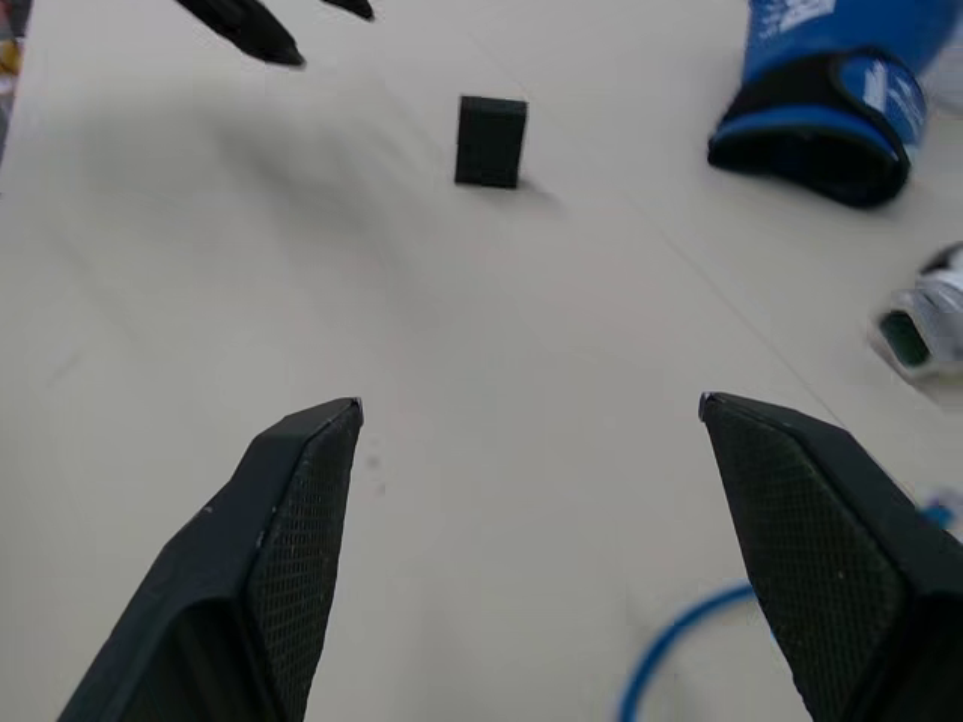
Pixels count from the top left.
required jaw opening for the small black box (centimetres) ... 3.8
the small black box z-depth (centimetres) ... 34.7
